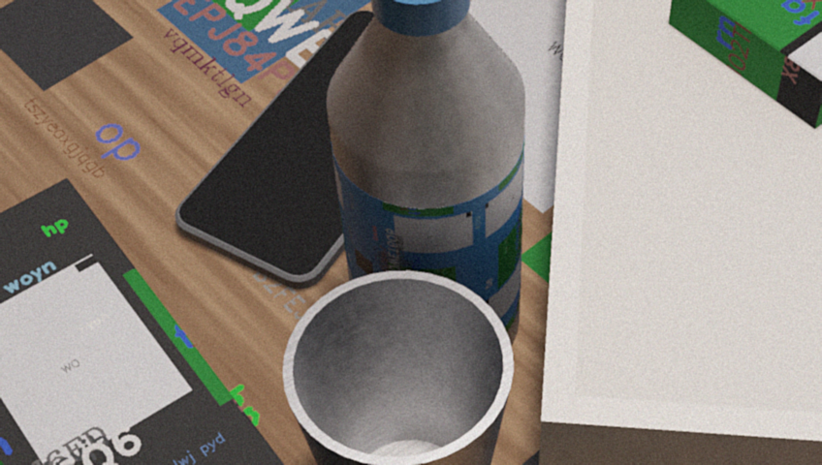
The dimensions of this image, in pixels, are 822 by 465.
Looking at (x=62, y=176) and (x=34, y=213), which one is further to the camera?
(x=62, y=176)

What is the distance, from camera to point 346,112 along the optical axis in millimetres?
460

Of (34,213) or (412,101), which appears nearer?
(412,101)

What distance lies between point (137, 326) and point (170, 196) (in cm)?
13.4

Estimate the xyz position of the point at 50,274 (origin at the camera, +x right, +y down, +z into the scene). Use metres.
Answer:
(-0.124, 0.015, 0.506)

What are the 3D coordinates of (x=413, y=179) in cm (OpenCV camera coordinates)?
(0.1, -1.6, 45.7)

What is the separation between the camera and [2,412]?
47.2 cm

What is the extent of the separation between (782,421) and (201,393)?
0.184 metres

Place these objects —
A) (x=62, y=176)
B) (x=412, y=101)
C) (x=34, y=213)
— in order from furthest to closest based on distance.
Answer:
(x=62, y=176)
(x=34, y=213)
(x=412, y=101)

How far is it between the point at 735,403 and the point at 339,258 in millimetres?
166

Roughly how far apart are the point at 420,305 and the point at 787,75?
222 millimetres

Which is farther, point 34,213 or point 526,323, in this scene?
point 526,323

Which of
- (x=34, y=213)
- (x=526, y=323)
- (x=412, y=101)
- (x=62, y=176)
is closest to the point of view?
(x=412, y=101)

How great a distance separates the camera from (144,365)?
0.481 metres

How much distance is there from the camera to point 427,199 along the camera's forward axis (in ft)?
1.523

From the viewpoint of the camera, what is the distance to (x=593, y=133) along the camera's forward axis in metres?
0.623

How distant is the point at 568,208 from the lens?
1.661 ft

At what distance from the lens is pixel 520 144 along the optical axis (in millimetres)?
475

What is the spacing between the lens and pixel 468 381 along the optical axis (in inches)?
19.42

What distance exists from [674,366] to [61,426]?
0.226m

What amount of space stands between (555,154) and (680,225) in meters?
0.064

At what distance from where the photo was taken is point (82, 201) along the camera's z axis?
1.724 feet

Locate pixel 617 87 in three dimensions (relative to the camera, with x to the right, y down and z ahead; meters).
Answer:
(0.090, -0.063, 0.638)
